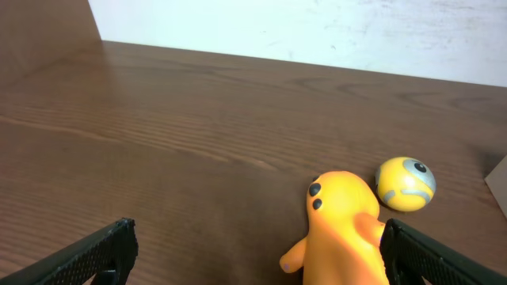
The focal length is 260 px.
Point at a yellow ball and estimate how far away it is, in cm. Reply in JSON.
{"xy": [405, 181], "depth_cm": 25.3}
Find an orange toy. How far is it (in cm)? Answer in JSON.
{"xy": [337, 252], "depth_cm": 18.8}
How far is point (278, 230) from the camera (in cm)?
26.3
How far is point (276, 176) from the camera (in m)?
0.32
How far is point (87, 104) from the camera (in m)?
0.43
